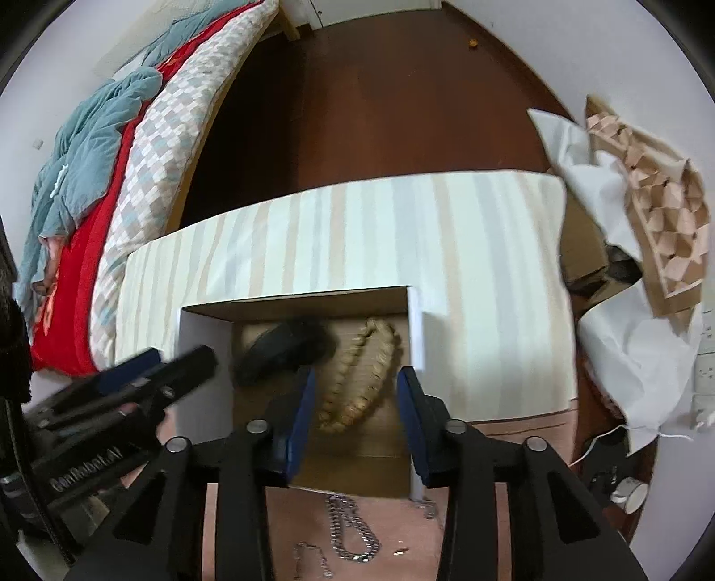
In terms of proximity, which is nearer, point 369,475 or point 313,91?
point 369,475

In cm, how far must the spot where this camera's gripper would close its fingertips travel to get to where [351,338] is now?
8.9

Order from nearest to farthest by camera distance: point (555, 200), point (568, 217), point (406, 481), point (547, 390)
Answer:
1. point (406, 481)
2. point (547, 390)
3. point (555, 200)
4. point (568, 217)

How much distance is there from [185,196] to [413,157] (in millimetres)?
656

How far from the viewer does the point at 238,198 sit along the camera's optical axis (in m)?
0.91

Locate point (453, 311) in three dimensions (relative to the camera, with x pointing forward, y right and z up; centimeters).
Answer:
(20.4, 7.5, -0.6)

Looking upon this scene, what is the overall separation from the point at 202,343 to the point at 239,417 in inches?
3.17

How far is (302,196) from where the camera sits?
263 millimetres

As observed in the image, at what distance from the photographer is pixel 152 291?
30.4 centimetres

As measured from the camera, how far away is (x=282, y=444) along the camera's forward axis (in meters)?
0.07

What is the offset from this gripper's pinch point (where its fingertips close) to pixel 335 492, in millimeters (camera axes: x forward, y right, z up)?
(-1, -13, -69)

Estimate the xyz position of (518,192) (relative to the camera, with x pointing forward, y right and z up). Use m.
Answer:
(0.208, 0.150, 0.102)

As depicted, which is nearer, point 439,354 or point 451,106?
point 439,354

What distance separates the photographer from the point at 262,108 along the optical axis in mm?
1028

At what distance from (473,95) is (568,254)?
0.75 meters

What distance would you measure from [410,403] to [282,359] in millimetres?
122

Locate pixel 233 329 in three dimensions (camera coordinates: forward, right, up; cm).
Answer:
(24.3, -11.6, -2.5)

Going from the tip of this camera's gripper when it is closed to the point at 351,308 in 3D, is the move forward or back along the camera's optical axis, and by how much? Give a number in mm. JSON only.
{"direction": "forward", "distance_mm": 67}

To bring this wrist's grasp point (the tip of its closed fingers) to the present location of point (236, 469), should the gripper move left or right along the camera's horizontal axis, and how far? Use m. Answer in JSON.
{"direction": "left", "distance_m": 0.031}

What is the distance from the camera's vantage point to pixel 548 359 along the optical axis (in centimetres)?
17.5

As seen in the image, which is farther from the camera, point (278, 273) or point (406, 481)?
point (278, 273)

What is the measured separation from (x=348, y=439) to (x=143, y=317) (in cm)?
31.9

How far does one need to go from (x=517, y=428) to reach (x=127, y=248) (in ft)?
1.89

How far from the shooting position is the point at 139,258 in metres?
0.33

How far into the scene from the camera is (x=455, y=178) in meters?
0.23

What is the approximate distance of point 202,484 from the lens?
57mm

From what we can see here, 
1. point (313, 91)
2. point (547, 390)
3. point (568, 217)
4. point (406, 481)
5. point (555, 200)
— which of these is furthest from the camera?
point (313, 91)
